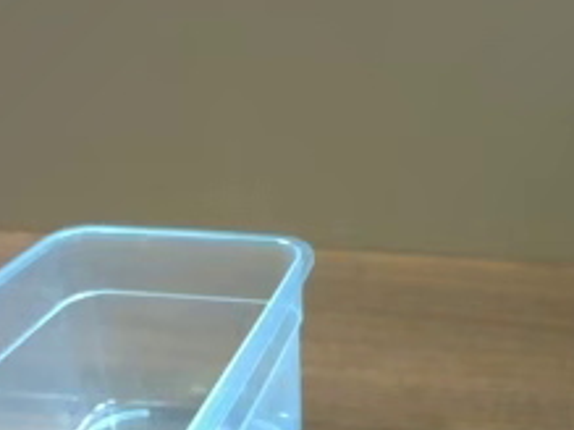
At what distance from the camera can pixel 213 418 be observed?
29.7cm

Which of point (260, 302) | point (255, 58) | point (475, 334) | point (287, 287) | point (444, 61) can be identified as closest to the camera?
point (287, 287)

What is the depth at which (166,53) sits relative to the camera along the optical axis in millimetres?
625

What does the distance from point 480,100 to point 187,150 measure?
0.714 feet

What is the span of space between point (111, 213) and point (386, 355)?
11.03 inches

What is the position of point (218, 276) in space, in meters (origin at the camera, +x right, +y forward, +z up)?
(-0.031, 0.433, -0.031)

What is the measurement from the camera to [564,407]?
1.426ft

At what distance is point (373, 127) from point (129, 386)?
0.810ft

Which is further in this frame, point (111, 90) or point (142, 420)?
point (111, 90)

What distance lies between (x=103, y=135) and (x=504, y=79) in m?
0.295

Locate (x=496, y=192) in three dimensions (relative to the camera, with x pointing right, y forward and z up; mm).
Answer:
(149, 594, 17)

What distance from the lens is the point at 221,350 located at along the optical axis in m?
0.448

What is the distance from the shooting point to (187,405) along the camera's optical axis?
465mm

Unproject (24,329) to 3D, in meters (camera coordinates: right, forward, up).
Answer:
(-0.114, 0.414, -0.052)

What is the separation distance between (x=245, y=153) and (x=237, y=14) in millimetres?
98

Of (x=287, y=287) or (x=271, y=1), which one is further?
(x=271, y=1)

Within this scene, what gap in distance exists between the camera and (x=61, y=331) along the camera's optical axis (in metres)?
0.438

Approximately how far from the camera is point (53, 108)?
2.193 ft

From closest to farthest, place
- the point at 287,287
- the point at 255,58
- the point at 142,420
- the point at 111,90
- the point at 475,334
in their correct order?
the point at 287,287, the point at 142,420, the point at 475,334, the point at 255,58, the point at 111,90

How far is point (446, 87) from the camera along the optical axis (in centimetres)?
57.5

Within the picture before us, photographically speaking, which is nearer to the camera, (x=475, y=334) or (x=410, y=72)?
(x=475, y=334)

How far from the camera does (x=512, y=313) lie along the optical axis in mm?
537

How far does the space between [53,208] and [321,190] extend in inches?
8.34
